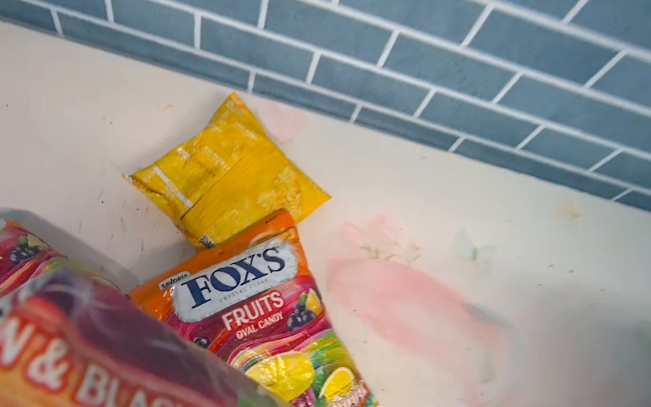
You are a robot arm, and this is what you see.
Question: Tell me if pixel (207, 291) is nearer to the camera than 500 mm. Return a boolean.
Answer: True

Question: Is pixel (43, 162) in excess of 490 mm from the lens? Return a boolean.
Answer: False

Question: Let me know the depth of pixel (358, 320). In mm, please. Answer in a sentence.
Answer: In this image, the depth of pixel (358, 320) is roughly 318 mm.

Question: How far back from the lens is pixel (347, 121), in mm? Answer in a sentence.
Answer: Relative to the camera, pixel (347, 121) sits at a depth of 459 mm.

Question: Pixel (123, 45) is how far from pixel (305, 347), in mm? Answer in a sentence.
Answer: The 3D distance between pixel (305, 347) and pixel (123, 45) comes to 360 mm.

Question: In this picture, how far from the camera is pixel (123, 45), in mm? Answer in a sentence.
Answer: The range from the camera to pixel (123, 45) is 401 mm.

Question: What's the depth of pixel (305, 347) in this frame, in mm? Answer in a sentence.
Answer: The picture puts pixel (305, 347) at a depth of 243 mm.

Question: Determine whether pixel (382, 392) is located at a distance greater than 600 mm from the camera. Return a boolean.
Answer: False

